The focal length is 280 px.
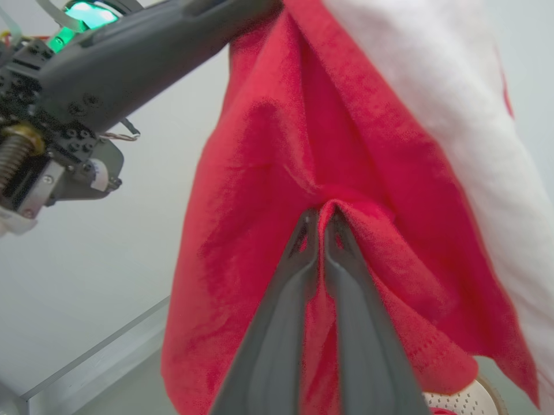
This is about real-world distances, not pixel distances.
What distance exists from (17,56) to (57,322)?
27.41 inches

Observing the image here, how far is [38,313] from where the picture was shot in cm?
61.1

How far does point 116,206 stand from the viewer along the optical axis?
0.633m

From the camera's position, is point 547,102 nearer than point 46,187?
No

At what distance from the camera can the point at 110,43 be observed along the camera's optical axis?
0.309ft

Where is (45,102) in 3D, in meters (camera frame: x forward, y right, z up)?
(0.102, -0.075, 0.034)

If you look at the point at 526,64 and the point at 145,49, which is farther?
the point at 526,64

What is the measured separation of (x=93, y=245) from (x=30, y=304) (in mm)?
166

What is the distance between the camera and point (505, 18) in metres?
0.522

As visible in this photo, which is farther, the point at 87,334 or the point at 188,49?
the point at 87,334

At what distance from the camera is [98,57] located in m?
0.095

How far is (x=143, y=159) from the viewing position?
2.077 ft

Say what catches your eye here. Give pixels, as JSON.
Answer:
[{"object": "clothing", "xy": [296, 144]}, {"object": "perforated cream basket", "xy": [460, 399]}]

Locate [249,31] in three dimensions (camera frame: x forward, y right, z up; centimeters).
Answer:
(10.2, -0.9, 5.9)

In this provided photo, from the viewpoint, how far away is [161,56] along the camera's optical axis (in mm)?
94

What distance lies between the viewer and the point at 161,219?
0.665 metres

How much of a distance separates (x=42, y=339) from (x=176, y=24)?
776 millimetres
